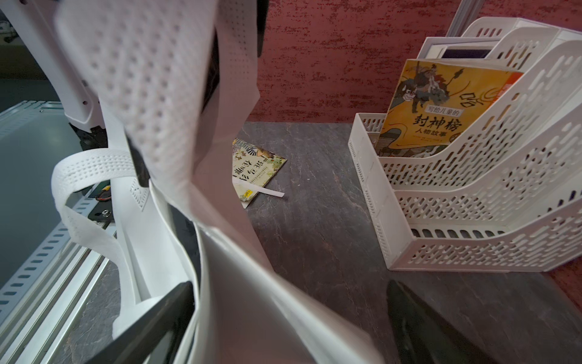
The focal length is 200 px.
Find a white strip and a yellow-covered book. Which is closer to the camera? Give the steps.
White strip: pixel (251, 187), depth ≈ 43.8 cm
Yellow-covered book: pixel (443, 95), depth ≈ 33.4 cm
Comparison: 33.4 < 43.8
Answer: yellow-covered book
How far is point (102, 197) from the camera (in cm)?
39.7
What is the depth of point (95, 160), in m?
0.131
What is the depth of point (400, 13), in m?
0.507
